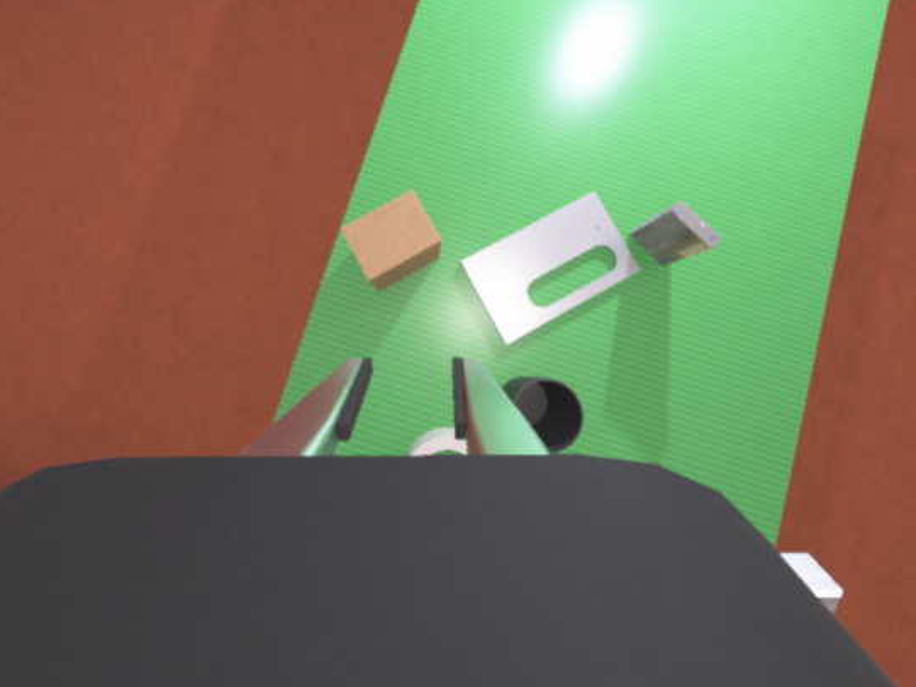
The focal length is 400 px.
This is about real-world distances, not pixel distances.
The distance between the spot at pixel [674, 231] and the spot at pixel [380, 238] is 13.2 inches.
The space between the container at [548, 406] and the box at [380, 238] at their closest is 6.9 inches.
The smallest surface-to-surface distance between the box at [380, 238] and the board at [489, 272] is 1.1 inches.
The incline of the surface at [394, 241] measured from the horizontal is 0 deg.
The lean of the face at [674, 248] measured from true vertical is 0 deg.
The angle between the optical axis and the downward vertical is 5 deg.
